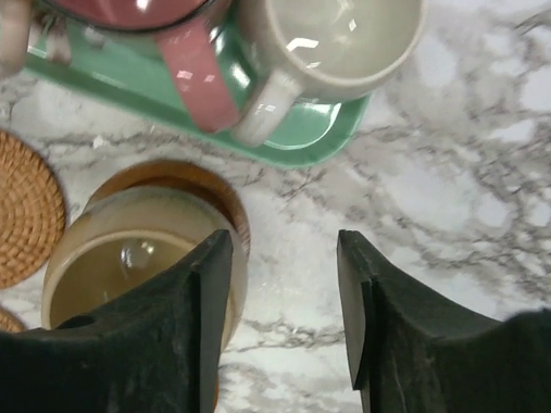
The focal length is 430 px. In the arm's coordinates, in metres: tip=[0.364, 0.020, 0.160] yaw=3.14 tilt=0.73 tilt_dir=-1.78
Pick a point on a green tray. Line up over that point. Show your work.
Green tray: at (126, 79)
Where the gripper would land: (251, 175)
Error right in the picture ≈ -0.075 m
Error up in the picture ≈ 0.063 m
Picture right, in the arm's axes = (cos(yaw), sin(yaw)) = (cos(3.14), sin(3.14)) = (-1.000, 0.002)
Picture up, in the arm's axes = (-sin(yaw), cos(yaw)) = (-0.002, -1.000)
Move = error right × picture right + error up × picture up = -0.075 × (-1.000, 0.002) + 0.063 × (-0.002, -1.000) = (0.075, -0.063) m
New position = tip + move = (0.364, 0.020) + (0.075, -0.063) = (0.439, -0.043) m
Distance to move = √(0.075² + (-0.063)²) = 0.098 m
Lined up before moving (within 0.02 m)? 0.098 ≥ 0.02, so no
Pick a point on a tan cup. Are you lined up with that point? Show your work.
Tan cup: at (129, 236)
Where the gripper would land: (251, 175)
Error right in the picture ≈ -0.063 m
Error up in the picture ≈ -0.013 m
Picture right, in the arm's axes = (cos(yaw), sin(yaw)) = (cos(3.14), sin(3.14)) = (-1.000, 0.002)
Picture up, in the arm's axes = (-sin(yaw), cos(yaw)) = (-0.002, -1.000)
Move = error right × picture right + error up × picture up = -0.063 × (-1.000, 0.002) + (-0.013) × (-0.002, -1.000) = (0.063, 0.013) m
New position = tip + move = (0.364, 0.020) + (0.063, 0.013) = (0.427, 0.033) m
Distance to move = √(0.063² + 0.013²) = 0.064 m
Lined up (within 0.02 m)? 0.064 ≥ 0.02, so no
